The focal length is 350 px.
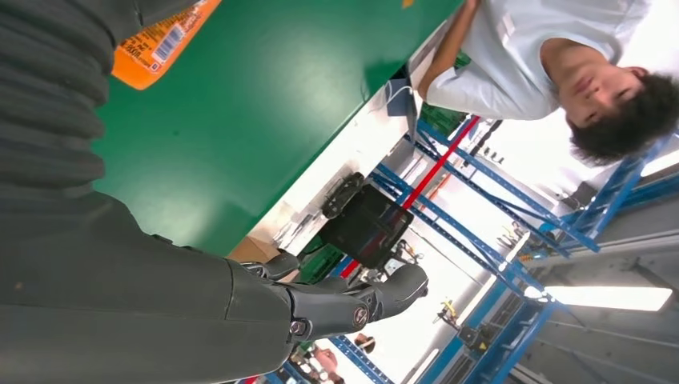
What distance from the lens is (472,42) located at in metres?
0.967

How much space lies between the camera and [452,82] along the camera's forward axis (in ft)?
3.285

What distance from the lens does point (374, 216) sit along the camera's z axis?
2000 millimetres

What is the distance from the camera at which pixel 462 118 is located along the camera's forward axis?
9.209 ft

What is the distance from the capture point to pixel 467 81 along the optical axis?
0.980 metres

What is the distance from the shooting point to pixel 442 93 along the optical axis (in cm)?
103.2

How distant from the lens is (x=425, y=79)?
1.051 meters

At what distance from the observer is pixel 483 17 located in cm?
92.1
